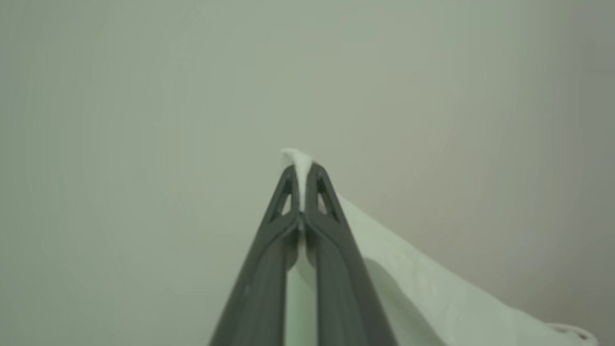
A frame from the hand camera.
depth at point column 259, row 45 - 29.1 centimeters.
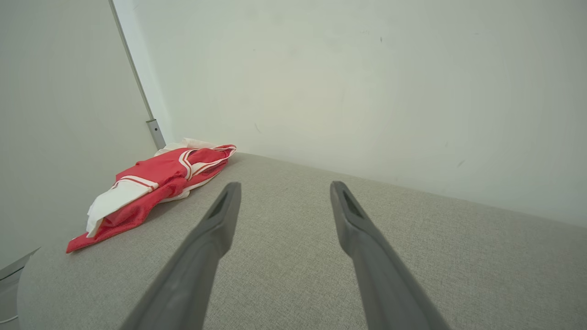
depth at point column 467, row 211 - 31.6 centimeters.
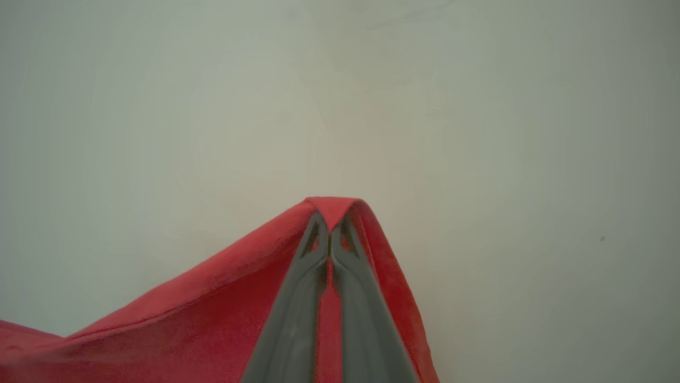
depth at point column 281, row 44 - 33.0 centimeters.
